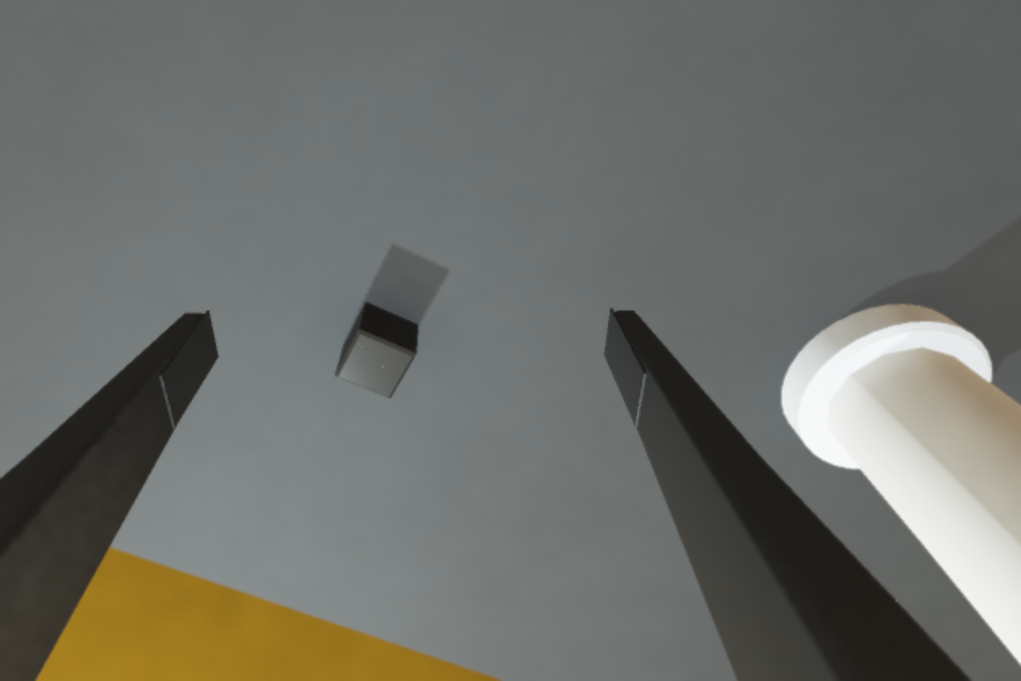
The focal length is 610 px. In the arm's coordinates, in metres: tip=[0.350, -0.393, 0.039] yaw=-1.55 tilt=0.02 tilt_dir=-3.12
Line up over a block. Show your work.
Block: pixel (377, 350)
Spot straight below the gripper: (422, 196)
Gap right in the picture: about -0.020 m
Gap up in the picture: about -0.064 m
Picture right, in the arm's axes = (cos(yaw), sin(yaw)) = (cos(-1.55), sin(-1.55)) = (0.021, -1.000)
Picture up, in the arm's axes = (-sin(yaw), cos(yaw)) = (1.000, 0.021)
Move = gap right * picture right + gap up * picture up = -0.020 * (0.021, -1.000) + (-0.064) * (1.000, 0.021) = (-0.064, 0.019) m
New position = tip + move = (0.350, -0.393) + (-0.064, 0.019) = (0.286, -0.374) m
Distance to move = sqrt((-0.064)^2 + 0.019^2) = 0.067 m
Lined up before moving (within 0.02 m)? 0.067 >= 0.02, so no
